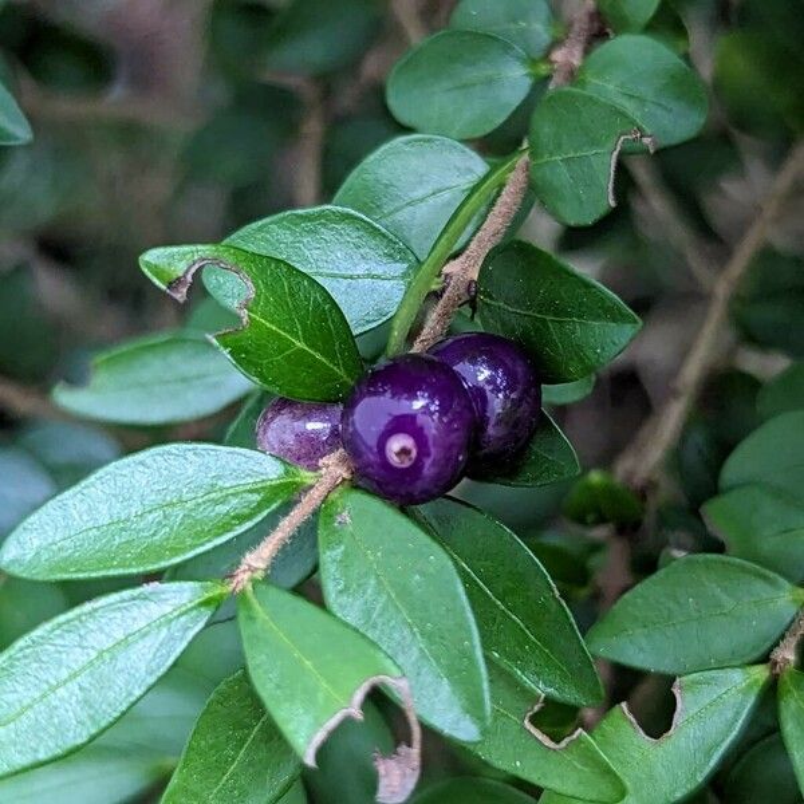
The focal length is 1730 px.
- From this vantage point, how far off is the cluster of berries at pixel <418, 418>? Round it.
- Maybe 8 cm.
